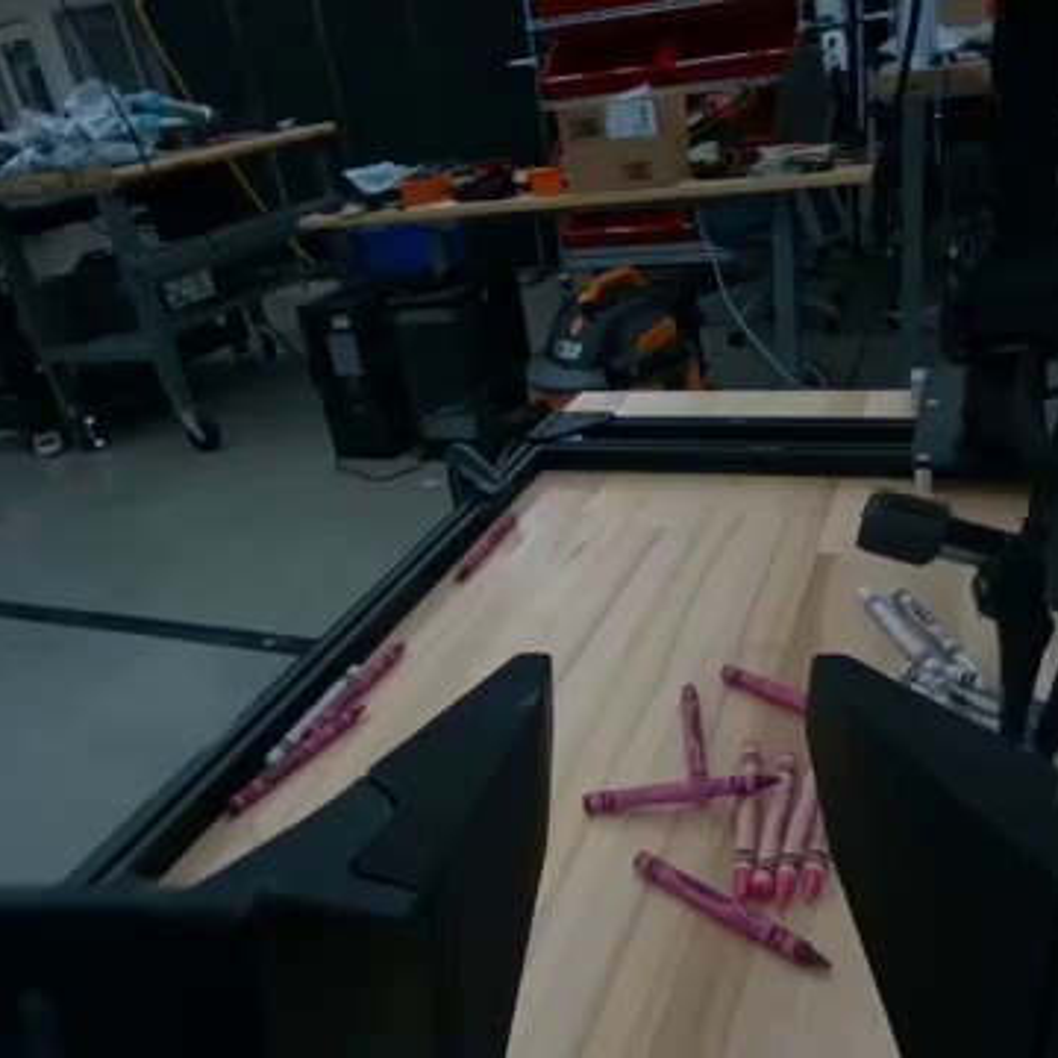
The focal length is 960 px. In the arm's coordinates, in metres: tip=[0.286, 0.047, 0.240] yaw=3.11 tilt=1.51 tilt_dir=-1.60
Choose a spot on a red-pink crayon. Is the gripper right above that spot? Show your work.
Red-pink crayon: at (695, 891)
Going straight down, the gripper lands: below the picture
Offset right in the picture ≈ -0.002 m
Offset up in the picture ≈ 0.206 m
Picture right, in the arm's axes = (cos(yaw), sin(yaw)) = (cos(3.11), sin(3.11)) = (-1.000, 0.032)
Picture up, in the arm's axes = (-sin(yaw), cos(yaw)) = (-0.032, -1.000)
Move = offset right × picture right + offset up × picture up = -0.002 × (-1.000, 0.032) + 0.206 × (-0.032, -1.000) = (-0.005, -0.206) m
Goal = tip + move = (0.286, 0.047) + (-0.005, -0.206) = (0.281, -0.159) m
Length of the move = √((-0.005)² + (-0.206)²) = 0.206 m
Lined up (within 0.02 m)? 0.206 ≥ 0.02, so no
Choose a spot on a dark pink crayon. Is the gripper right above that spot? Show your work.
Dark pink crayon: at (739, 783)
Going straight down, the gripper lands: below the picture
Offset right in the picture ≈ 0.024 m
Offset up in the picture ≈ 0.265 m
Picture right, in the arm's axes = (cos(yaw), sin(yaw)) = (cos(3.11), sin(3.11)) = (-1.000, 0.032)
Picture up, in the arm's axes = (-sin(yaw), cos(yaw)) = (-0.032, -1.000)
Move = offset right × picture right + offset up × picture up = 0.024 × (-1.000, 0.032) + 0.265 × (-0.032, -1.000) = (-0.032, -0.264) m
Goal = tip + move = (0.286, 0.047) + (-0.032, -0.264) = (0.254, -0.217) m
Length of the move = √((-0.032)² + (-0.264)²) = 0.266 m
Lined up (within 0.02 m)? 0.266 ≥ 0.02, so no
